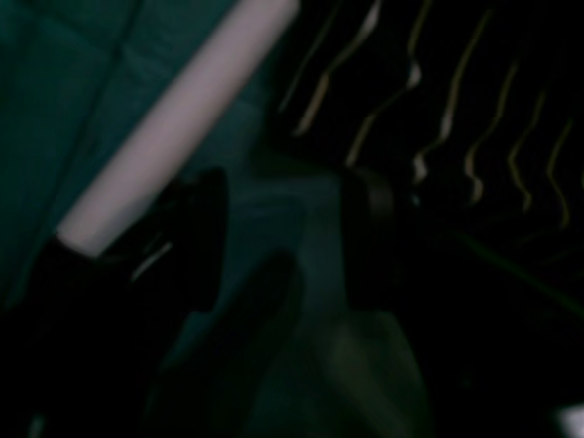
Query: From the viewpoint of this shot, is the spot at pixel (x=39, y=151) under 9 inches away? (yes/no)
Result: yes
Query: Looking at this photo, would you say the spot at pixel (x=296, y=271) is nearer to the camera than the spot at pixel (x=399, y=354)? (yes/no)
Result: yes
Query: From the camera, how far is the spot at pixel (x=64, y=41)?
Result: around 3.8 inches
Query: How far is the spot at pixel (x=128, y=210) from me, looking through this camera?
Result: around 3.7 inches
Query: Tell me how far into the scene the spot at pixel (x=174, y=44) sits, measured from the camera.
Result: around 4.2 inches
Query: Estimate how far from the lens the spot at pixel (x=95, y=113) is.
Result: around 4.0 inches
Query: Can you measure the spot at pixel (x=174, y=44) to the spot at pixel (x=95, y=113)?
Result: around 1.3 inches
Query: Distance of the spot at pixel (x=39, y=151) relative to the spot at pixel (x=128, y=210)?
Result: around 1.2 inches
